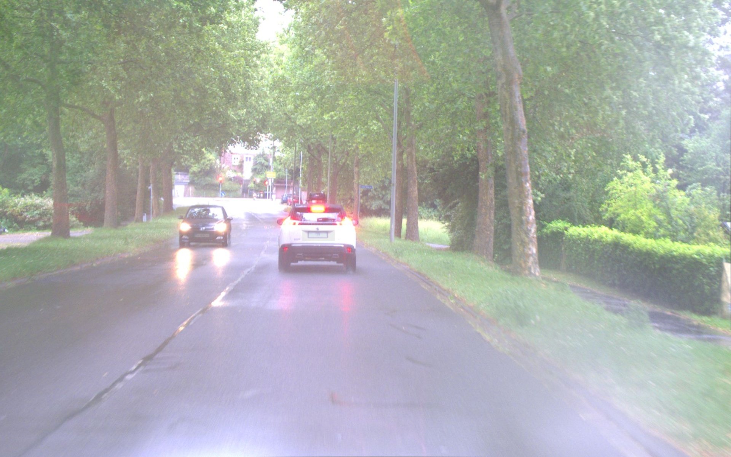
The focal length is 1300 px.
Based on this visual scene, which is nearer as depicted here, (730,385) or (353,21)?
(730,385)

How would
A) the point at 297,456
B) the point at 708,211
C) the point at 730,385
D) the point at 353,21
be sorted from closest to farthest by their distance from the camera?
the point at 297,456, the point at 730,385, the point at 353,21, the point at 708,211

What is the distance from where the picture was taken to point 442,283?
24.4m

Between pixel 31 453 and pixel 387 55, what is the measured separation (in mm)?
38599

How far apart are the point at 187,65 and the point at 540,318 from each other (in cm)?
3241

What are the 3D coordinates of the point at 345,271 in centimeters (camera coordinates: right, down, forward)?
(-36, 100, 2739)

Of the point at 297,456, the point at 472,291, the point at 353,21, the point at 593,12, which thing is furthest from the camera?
the point at 353,21

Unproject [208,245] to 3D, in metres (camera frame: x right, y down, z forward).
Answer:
(-5.52, 0.75, 46.47)

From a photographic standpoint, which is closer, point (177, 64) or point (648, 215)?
point (177, 64)

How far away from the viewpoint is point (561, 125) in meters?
37.1

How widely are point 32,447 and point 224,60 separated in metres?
41.1

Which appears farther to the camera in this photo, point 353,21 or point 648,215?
point 648,215

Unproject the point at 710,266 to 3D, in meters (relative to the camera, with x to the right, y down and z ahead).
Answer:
(9.48, 1.15, 35.57)

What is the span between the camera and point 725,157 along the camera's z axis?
215 ft

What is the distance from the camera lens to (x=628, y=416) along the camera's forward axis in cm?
929

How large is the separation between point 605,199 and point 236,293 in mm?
47603

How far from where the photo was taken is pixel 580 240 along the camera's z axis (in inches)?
2142

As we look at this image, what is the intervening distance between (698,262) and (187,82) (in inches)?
825

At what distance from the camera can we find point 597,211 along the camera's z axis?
2449 inches

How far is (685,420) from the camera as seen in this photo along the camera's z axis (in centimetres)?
881

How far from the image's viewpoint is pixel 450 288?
75.5 feet

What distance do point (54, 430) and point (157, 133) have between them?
200 ft

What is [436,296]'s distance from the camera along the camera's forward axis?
20.8m
